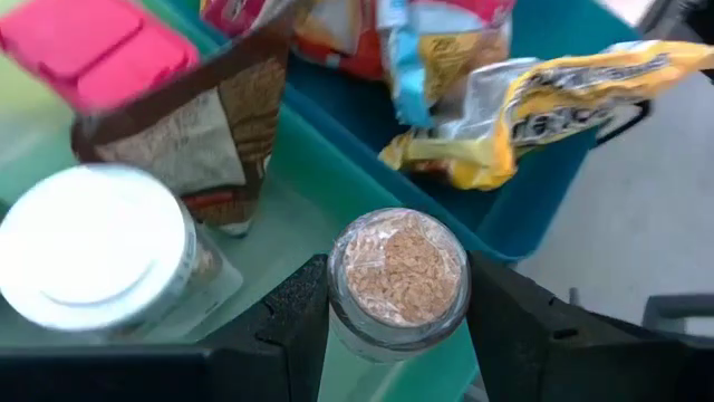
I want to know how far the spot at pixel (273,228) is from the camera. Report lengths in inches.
about 8.3 inches
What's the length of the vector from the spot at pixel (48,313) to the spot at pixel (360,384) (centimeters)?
about 15.0 centimeters
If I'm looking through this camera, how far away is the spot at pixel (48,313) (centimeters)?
about 9.3 centimeters
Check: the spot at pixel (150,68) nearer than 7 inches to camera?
yes
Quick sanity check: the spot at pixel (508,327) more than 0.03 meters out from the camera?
yes
